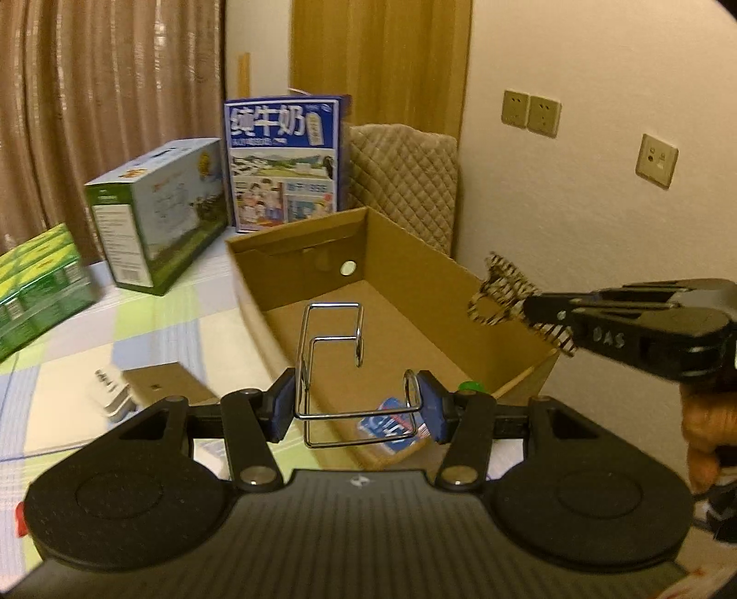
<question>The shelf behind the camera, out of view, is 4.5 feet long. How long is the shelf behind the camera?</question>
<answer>4.5 feet</answer>
<question>Out of pixel <583, 450> and pixel <589, 225>, which is closer in?</question>
<answer>Pixel <583, 450></answer>
<question>How far away from the viewer does the open cardboard box @ <414, 272> sit? Roughly is fine.</question>
<answer>442 mm</answer>
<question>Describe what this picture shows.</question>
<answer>A gripper's wire-ended jaws reach toward an open cardboard box beside a table with a checked cloth and several cartons, while another gripper device comes in from the right.</answer>
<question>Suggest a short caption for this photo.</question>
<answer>Gripper reaching toward a cardboard box</answer>
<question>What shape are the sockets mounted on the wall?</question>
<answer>Square</answer>
